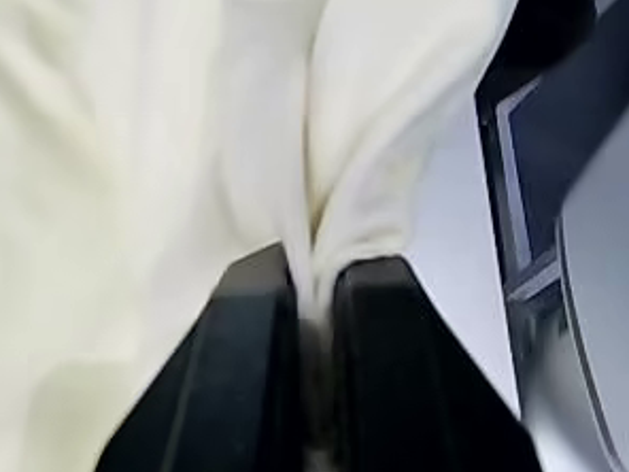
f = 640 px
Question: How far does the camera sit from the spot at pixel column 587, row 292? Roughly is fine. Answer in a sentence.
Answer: In this image, the depth of the spot at pixel column 587, row 292 is roughly 25 cm.

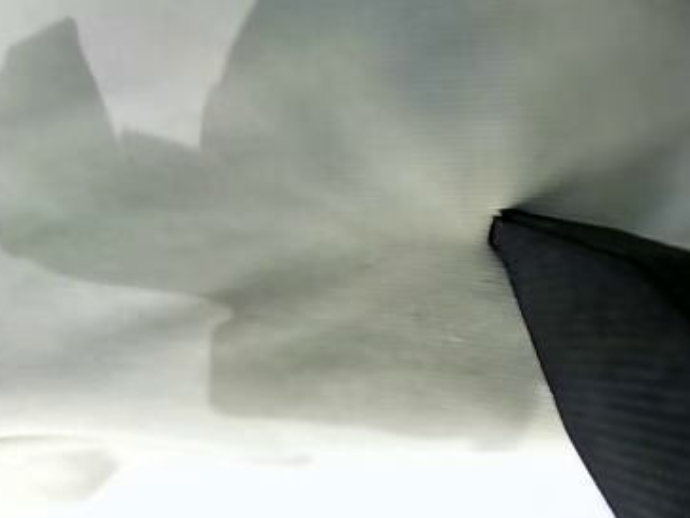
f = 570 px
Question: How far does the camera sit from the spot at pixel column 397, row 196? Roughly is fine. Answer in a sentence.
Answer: In this image, the depth of the spot at pixel column 397, row 196 is roughly 10 cm.

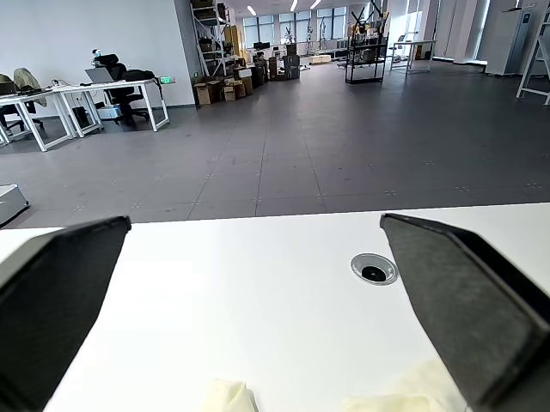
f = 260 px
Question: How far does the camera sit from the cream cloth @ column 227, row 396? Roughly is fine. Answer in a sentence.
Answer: In this image, the depth of the cream cloth @ column 227, row 396 is roughly 26 cm.

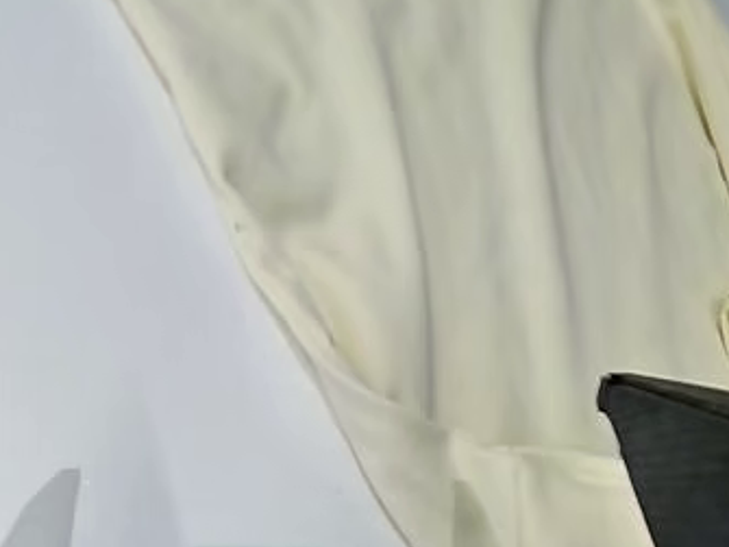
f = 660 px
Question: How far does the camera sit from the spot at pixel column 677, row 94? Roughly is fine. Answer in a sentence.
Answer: In this image, the depth of the spot at pixel column 677, row 94 is roughly 36 cm.

